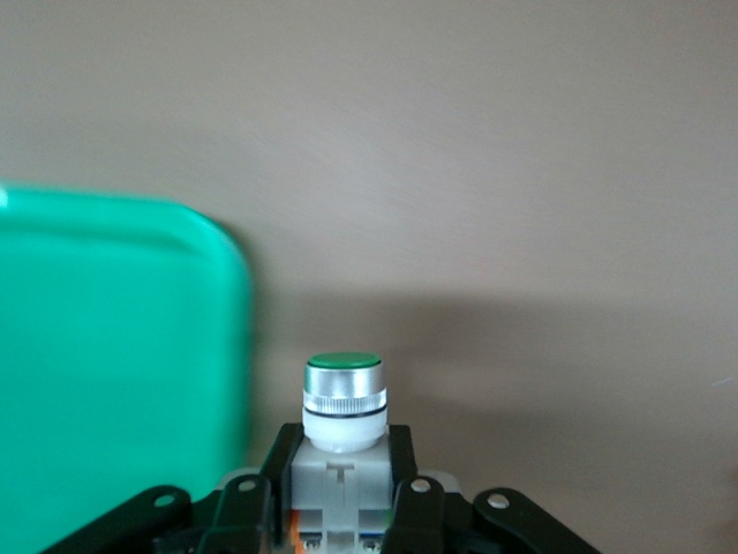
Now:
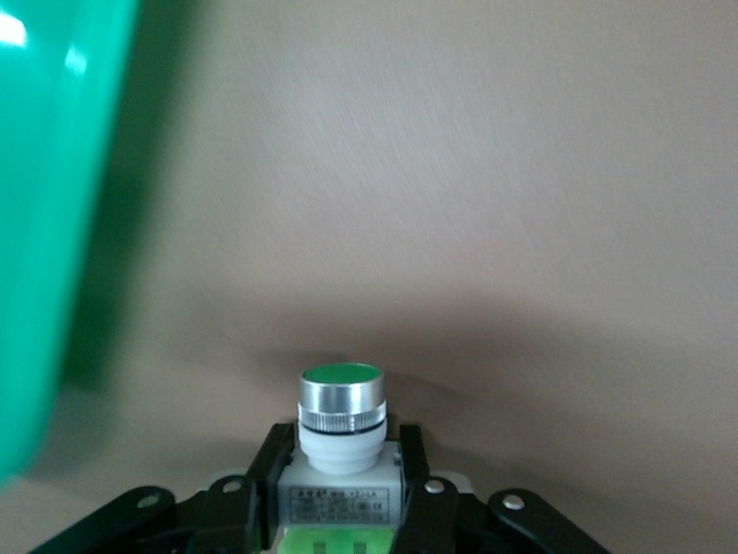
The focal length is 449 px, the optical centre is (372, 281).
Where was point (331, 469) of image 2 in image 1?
moved
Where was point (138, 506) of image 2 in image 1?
on the gripper
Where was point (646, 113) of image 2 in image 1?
[553, 395]
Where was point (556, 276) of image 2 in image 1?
hidden
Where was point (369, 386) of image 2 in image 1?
moved
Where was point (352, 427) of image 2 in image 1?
moved
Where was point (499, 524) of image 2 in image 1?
on the gripper
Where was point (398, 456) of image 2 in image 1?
on the gripper
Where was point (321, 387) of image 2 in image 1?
moved
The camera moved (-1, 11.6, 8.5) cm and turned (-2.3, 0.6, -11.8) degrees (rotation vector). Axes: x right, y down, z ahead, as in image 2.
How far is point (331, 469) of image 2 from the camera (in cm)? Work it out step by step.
Same point in image 1: it moved, so can't triangulate
Depth by eye ≈ 12.8 cm
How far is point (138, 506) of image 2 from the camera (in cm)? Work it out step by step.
Same point in image 1: it moves with the camera, so can't triangulate
Depth by eye ≈ 10.5 cm
